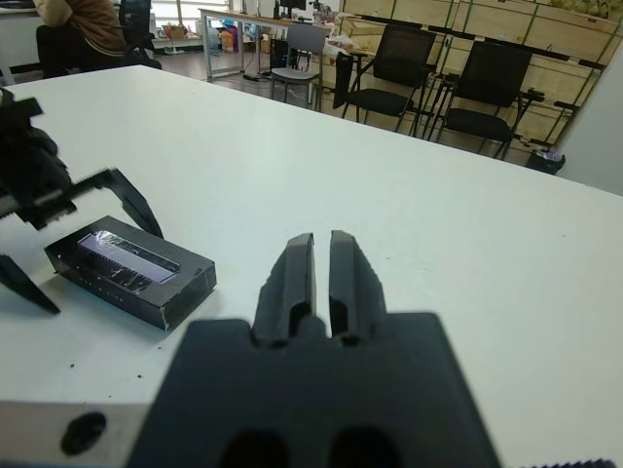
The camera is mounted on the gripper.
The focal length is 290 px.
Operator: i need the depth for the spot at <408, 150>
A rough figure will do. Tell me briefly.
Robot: Roughly 558 mm.
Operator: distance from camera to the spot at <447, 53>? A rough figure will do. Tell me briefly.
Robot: Approximately 2240 mm.
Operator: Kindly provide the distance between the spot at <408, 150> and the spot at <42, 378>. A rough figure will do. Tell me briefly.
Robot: About 581 mm, straight-line.
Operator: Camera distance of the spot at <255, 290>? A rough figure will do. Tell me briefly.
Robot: Somewhere near 244 mm.
